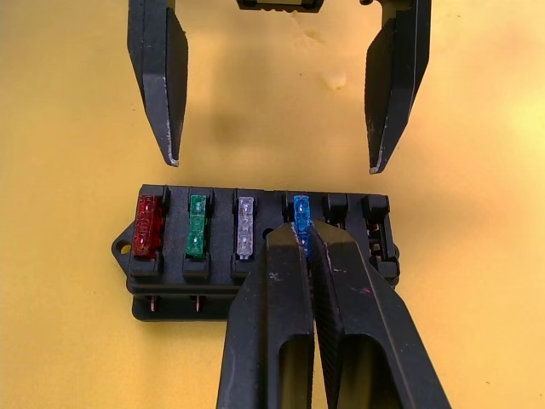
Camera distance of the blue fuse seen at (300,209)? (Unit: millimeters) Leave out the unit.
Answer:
117
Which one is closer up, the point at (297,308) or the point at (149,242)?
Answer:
point at (297,308)
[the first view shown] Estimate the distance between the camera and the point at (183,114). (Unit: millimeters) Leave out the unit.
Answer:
125
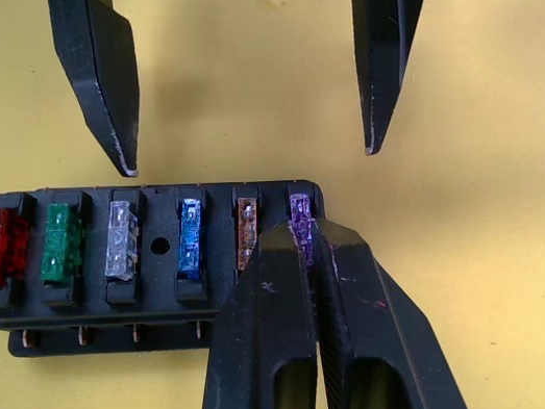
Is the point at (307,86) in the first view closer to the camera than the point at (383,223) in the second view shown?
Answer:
no
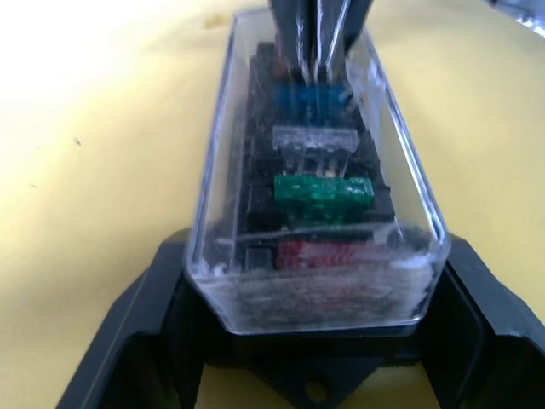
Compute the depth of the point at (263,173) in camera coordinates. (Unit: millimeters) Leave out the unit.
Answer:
77
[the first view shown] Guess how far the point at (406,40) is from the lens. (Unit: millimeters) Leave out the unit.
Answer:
117
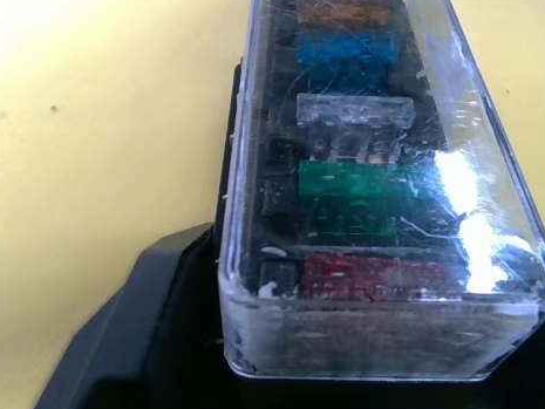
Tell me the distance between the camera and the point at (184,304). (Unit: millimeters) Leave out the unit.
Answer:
68
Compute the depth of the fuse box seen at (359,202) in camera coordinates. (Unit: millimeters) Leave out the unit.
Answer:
70
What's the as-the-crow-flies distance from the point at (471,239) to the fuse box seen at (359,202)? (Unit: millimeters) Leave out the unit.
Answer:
17
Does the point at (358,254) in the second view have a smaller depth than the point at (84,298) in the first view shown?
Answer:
yes
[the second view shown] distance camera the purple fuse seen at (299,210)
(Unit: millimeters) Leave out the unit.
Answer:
113
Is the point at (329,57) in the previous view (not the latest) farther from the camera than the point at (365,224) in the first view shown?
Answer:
no
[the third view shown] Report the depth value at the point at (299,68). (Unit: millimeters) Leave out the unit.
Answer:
87
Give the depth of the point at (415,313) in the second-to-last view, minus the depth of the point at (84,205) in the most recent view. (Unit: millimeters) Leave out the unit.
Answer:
-47
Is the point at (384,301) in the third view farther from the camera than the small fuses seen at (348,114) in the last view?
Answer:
no
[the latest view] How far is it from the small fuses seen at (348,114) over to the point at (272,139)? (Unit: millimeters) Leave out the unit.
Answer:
15
